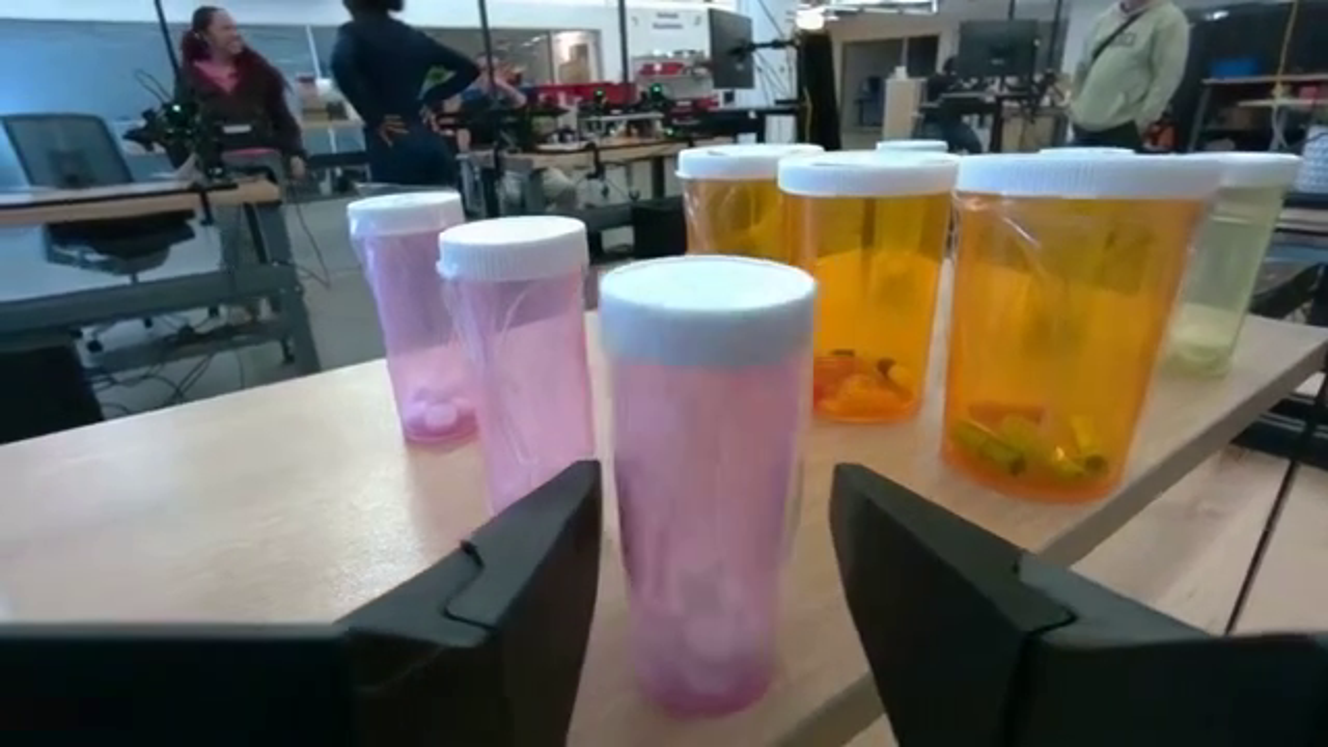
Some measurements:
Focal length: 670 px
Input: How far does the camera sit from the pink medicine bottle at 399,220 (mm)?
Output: Around 158 mm.
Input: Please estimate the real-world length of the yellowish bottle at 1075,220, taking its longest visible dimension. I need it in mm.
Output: Probably 72 mm.
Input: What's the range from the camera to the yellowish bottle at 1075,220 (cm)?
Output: 12.3 cm or so.
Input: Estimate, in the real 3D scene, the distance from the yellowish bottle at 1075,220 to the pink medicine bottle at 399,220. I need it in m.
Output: Around 0.144 m, point to point.
